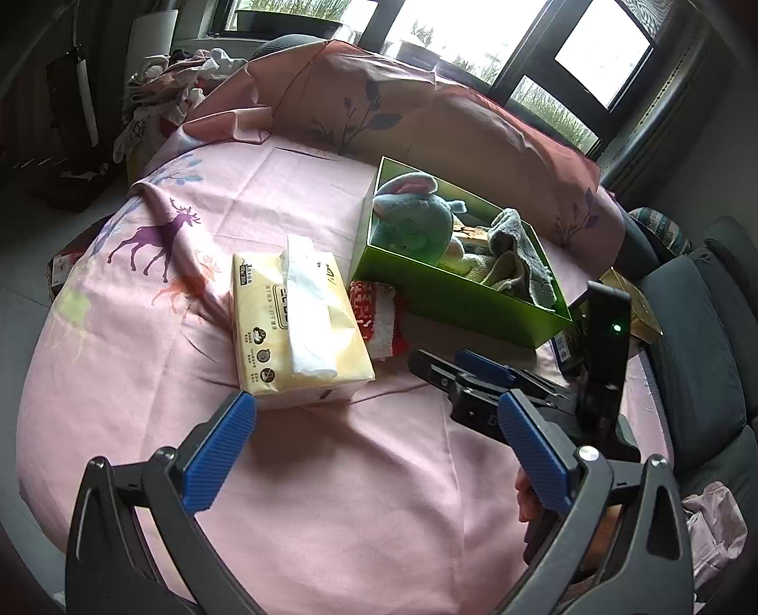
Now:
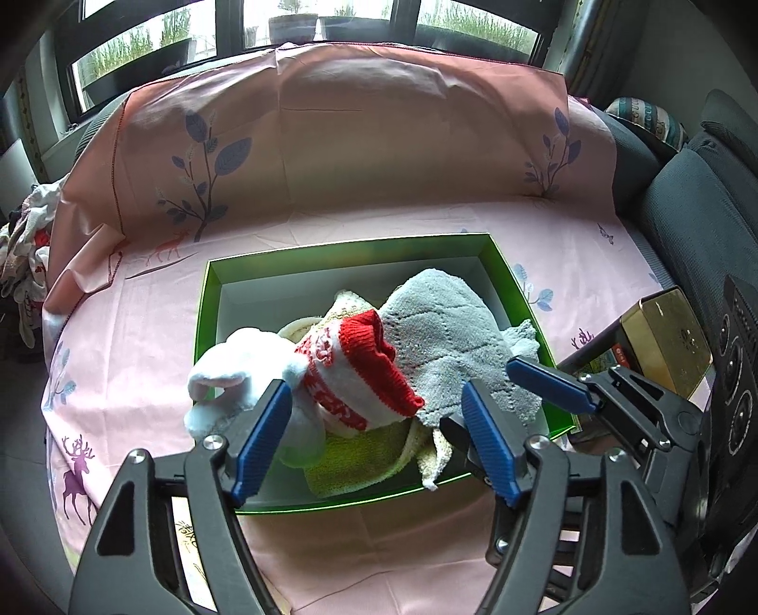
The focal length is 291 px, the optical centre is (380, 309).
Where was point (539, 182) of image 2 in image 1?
[561, 235]
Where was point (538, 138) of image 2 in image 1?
[570, 203]
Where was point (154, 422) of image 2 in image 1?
[285, 223]
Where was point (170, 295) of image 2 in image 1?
[317, 171]
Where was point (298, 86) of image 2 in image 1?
[442, 103]
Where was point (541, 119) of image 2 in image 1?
[575, 191]
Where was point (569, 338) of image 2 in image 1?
hidden
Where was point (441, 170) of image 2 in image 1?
[502, 196]
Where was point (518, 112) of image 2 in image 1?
[562, 180]
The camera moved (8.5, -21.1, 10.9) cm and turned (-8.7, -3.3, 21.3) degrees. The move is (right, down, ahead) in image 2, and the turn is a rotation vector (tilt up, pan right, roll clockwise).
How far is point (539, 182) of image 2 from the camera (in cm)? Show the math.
Same point in image 1: (561, 235)
Lens distortion: too large to triangulate
Estimated depth ≈ 45.3 cm
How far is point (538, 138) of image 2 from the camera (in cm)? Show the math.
Same point in image 1: (570, 203)
Lens distortion: too large to triangulate
Estimated depth ≈ 39.7 cm
